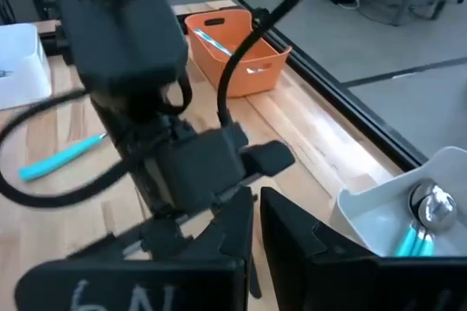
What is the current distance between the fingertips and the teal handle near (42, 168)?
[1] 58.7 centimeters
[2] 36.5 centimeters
[2]
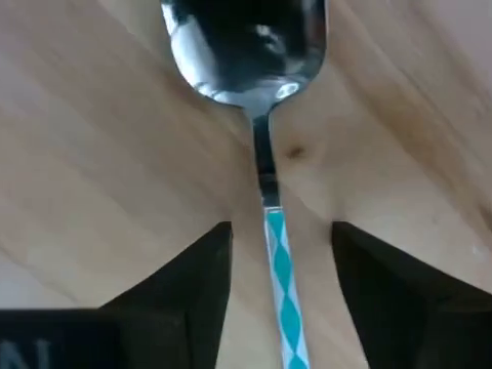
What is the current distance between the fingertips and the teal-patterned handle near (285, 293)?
2.0 centimeters.
